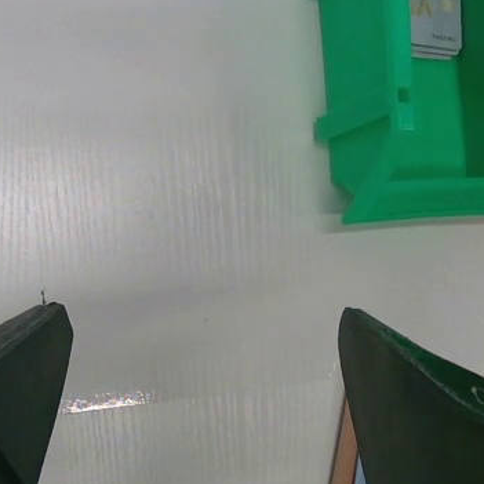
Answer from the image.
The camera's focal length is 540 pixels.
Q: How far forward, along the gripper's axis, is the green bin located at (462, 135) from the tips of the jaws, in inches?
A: 7.9 inches from the fingertips.
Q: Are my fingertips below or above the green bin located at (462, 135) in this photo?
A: In the photo, the fingertips are below the green bin located at (462, 135).
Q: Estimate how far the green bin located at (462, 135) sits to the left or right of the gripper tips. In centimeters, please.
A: Probably 16.1 centimeters to the right.
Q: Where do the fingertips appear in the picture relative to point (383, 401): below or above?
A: In the picture, the fingertips are above point (383, 401).
